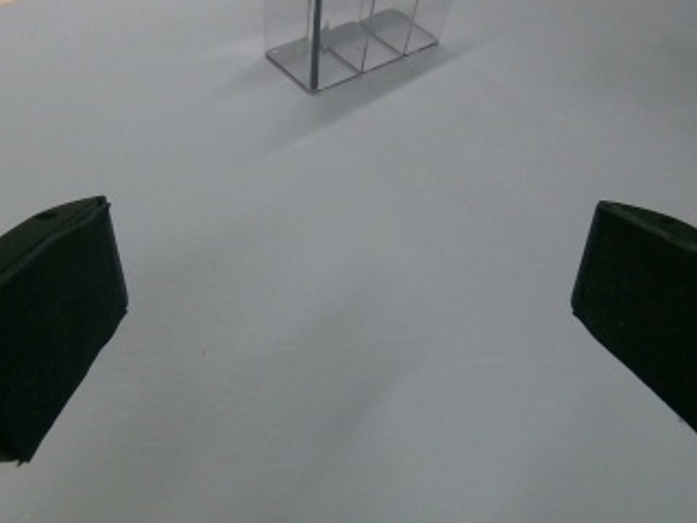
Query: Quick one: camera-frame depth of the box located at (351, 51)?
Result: roughly 0.303 m
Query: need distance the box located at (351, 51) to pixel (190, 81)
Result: roughly 0.107 m
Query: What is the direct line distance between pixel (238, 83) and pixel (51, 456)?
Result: roughly 0.239 m
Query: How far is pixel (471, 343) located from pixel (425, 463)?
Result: roughly 0.059 m
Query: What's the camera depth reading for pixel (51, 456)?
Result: roughly 0.166 m
